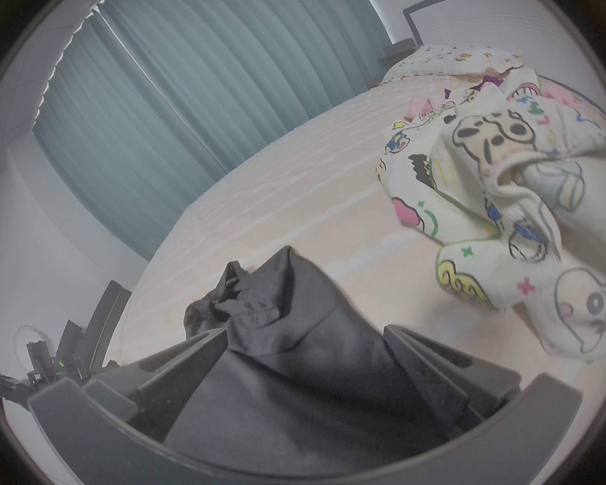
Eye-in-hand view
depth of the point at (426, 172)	4.4 in
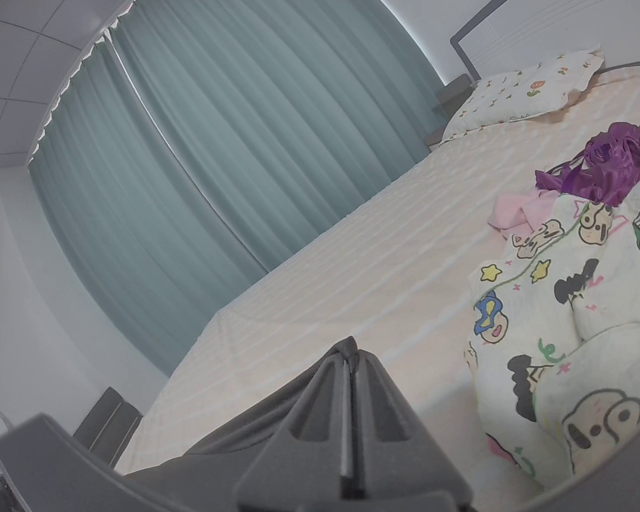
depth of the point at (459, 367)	6.6 in
